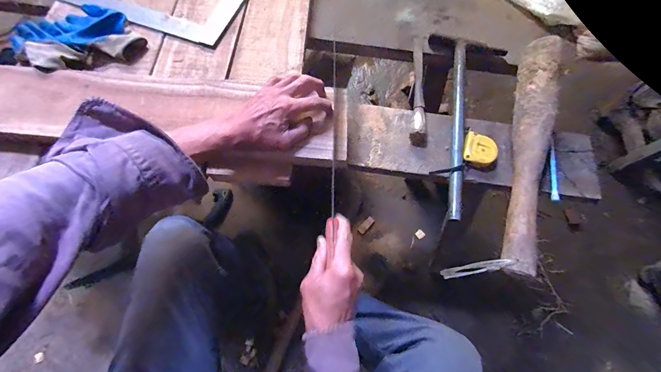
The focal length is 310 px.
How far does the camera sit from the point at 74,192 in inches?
11.19

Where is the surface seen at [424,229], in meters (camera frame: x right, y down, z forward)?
(0.305, 0.141, 0.995)

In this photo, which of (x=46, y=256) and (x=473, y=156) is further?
(x=473, y=156)

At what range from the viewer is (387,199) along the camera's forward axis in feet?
3.409

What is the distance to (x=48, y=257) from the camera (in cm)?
26.8

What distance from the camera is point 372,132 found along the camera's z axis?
1.895 feet

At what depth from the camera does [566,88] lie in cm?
126.7

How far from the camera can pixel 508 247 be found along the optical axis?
0.465m

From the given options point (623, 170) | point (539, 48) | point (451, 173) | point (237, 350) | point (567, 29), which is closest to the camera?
point (451, 173)

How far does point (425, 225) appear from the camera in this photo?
3.291 ft

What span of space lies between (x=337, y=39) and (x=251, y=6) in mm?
188

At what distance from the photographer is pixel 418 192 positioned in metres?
1.050

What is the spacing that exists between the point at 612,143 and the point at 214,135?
132.8 centimetres

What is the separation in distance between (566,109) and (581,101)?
0.052 metres

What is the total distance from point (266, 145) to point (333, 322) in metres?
0.262

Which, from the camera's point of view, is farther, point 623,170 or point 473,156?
point 623,170

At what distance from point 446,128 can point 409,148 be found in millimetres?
82

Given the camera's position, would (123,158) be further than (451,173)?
No

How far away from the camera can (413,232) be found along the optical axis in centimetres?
99.2

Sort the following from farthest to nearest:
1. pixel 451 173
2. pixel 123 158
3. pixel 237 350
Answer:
1. pixel 237 350
2. pixel 451 173
3. pixel 123 158

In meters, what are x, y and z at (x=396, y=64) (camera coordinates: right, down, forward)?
(0.263, -0.485, 1.228)

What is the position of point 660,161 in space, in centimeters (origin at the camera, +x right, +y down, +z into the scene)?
(103.5, -7.8, 96.5)

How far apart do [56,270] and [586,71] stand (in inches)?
66.52
